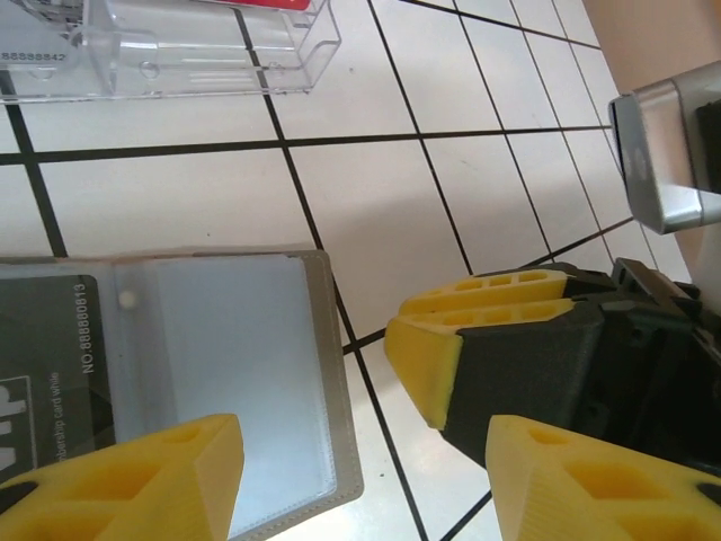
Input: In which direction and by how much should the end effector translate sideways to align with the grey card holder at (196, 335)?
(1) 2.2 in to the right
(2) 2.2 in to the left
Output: (2)
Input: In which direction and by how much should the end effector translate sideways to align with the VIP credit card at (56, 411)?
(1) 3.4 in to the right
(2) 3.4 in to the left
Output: (2)
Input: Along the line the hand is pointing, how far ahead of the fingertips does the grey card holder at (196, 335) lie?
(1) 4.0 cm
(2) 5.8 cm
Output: (2)
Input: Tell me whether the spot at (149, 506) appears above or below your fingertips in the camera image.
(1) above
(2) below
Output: (2)
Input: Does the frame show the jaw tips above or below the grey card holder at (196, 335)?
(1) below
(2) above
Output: (1)
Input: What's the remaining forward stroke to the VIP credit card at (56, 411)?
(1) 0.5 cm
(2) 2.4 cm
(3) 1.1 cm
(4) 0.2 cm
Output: (2)
